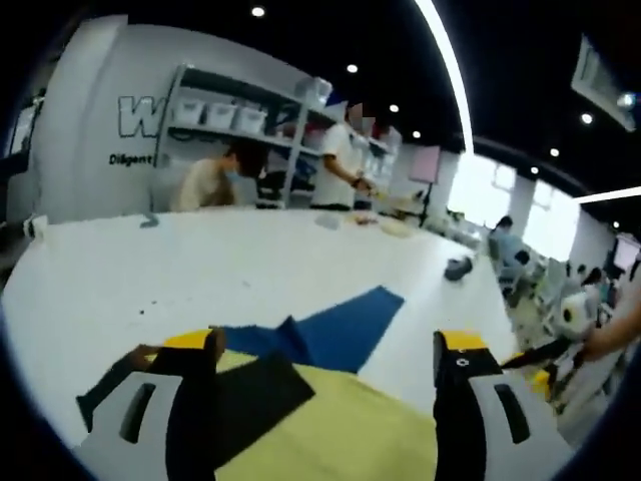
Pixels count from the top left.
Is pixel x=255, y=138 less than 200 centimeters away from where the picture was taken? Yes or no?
Yes.
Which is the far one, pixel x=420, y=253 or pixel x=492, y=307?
Pixel x=420, y=253.
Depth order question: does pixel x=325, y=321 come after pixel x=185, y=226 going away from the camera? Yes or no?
No.
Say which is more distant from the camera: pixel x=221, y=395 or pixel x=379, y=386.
Pixel x=379, y=386.
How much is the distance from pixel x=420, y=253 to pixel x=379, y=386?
48.5 centimeters.
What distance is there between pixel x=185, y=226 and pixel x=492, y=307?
82.3 centimeters.
